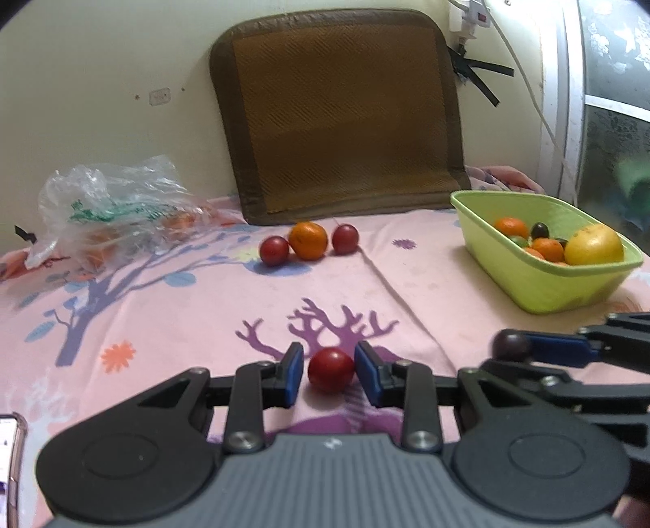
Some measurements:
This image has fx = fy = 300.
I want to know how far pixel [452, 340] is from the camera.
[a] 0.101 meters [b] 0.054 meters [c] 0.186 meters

[c]

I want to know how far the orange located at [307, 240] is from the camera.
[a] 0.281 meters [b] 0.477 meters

[a]

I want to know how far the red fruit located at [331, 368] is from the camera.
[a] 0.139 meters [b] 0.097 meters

[a]

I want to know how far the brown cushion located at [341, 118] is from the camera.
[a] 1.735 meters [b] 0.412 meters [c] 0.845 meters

[b]

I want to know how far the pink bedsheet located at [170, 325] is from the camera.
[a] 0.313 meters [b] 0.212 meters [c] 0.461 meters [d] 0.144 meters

[b]

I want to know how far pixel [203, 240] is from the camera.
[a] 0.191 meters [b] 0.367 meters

[b]

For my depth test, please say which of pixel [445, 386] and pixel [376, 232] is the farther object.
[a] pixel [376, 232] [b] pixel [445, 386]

[a]

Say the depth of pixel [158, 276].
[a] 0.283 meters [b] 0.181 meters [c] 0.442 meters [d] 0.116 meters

[a]

